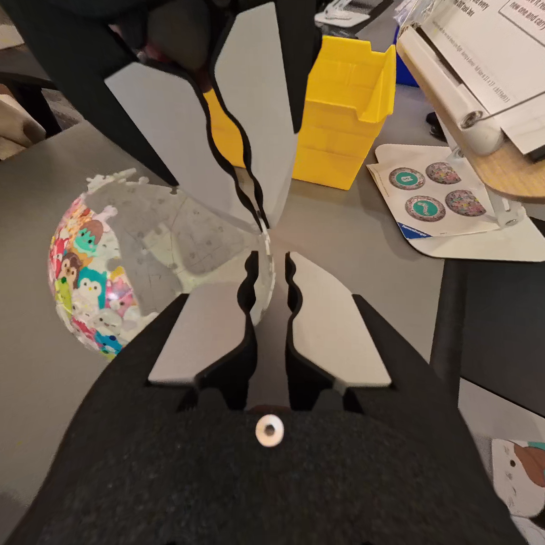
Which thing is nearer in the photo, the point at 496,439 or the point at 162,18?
the point at 162,18

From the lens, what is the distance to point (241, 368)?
70mm

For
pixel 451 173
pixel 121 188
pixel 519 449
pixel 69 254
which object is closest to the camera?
pixel 69 254

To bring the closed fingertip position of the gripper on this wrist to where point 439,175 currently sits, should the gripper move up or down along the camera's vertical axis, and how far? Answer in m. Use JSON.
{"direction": "up", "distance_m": 0.123}

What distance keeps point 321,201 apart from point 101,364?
28.9cm

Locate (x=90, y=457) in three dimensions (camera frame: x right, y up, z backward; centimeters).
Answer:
(-3.8, -3.9, -4.8)

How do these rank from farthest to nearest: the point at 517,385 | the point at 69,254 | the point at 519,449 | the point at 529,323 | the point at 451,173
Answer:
1. the point at 451,173
2. the point at 529,323
3. the point at 517,385
4. the point at 519,449
5. the point at 69,254

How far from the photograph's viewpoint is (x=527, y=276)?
249 mm

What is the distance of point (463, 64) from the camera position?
0.618 feet

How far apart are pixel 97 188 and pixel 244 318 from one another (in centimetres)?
10.5

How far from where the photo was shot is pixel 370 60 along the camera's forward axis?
34.0 cm

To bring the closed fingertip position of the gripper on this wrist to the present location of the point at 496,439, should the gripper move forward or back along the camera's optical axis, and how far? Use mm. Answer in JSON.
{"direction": "forward", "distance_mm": 21}

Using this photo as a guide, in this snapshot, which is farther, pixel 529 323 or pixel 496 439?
pixel 529 323

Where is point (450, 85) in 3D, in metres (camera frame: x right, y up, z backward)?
(0.136, 0.143, -0.174)

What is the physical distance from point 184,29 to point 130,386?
12.5 centimetres

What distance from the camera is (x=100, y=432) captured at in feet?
0.169

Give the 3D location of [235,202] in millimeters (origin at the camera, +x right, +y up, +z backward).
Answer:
(-19, 36, -117)

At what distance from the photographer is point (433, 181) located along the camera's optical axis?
1.019ft

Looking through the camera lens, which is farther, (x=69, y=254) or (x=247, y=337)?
(x=69, y=254)

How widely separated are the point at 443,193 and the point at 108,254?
1.202 feet

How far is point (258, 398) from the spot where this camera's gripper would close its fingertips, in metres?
0.115

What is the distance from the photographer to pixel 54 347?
0.192m

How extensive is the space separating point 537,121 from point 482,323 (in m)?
0.167

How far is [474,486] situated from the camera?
45 mm

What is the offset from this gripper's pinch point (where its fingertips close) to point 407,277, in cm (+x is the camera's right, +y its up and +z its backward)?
(14.3, -1.6, -10.0)

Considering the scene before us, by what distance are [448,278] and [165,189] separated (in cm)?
28.2

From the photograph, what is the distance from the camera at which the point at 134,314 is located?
9.8 cm
